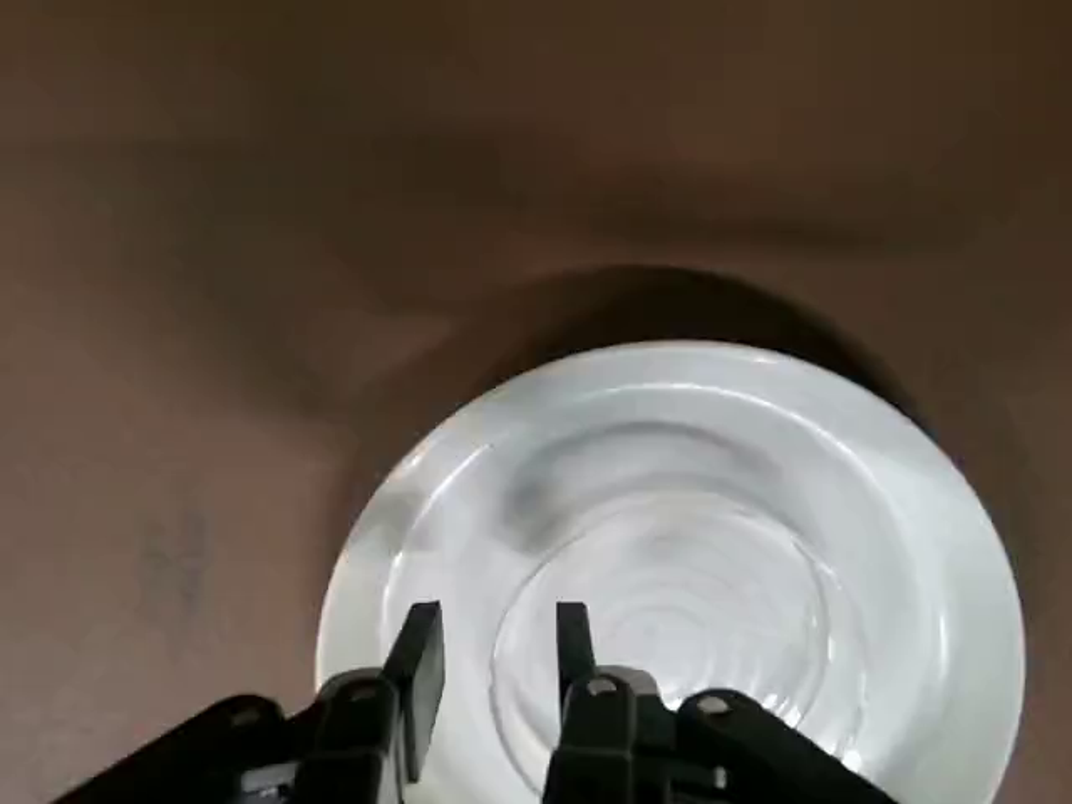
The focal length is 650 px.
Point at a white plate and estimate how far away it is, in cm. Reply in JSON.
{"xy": [761, 535], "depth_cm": 17.9}
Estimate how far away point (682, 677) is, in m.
0.187
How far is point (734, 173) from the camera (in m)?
0.168
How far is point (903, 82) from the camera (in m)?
0.164
